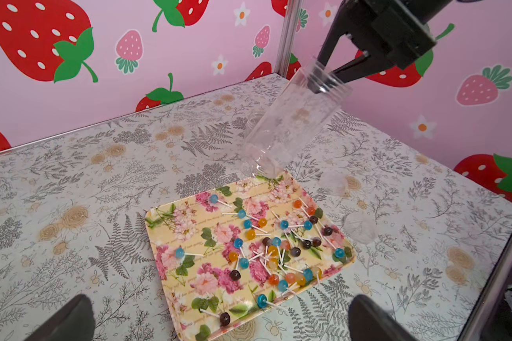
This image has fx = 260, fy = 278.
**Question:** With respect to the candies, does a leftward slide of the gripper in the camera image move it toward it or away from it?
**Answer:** away from it

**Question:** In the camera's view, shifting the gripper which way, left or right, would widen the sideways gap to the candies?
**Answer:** left

